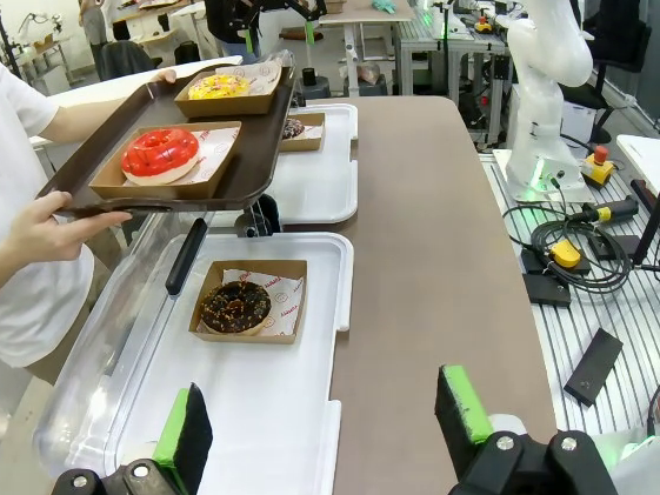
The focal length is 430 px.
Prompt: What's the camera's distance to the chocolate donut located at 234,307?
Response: 55.6 cm.

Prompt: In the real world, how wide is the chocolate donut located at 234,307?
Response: 9.7 cm.

